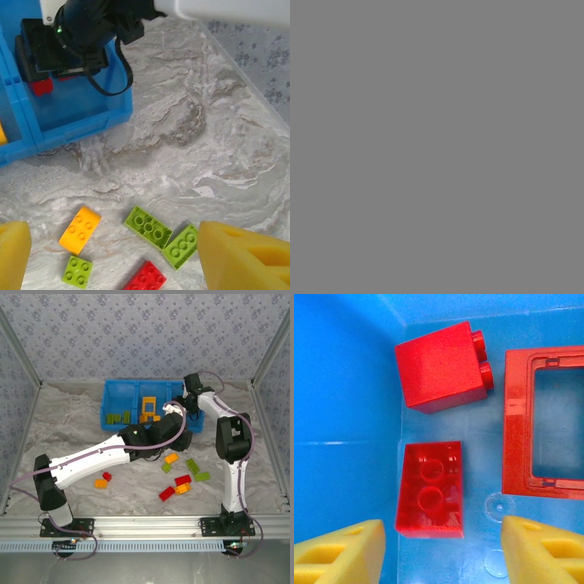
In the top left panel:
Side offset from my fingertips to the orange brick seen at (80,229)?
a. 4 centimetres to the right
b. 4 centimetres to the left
b.
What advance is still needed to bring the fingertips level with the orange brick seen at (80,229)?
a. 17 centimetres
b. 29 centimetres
a.
